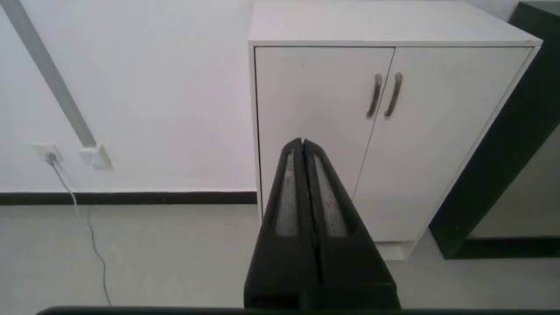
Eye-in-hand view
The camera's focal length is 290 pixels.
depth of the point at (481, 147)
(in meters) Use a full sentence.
The camera sees the point at (481, 147) at a depth of 0.874 metres.

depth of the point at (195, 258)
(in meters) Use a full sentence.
The camera sees the point at (195, 258) at a depth of 1.083 metres.

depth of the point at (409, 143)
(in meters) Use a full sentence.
The camera sees the point at (409, 143) at a depth of 0.682 metres.

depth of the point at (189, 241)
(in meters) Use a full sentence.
The camera sees the point at (189, 241) at a depth of 1.134 metres.

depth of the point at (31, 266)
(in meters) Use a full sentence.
The camera sees the point at (31, 266) at a depth of 1.057 metres.

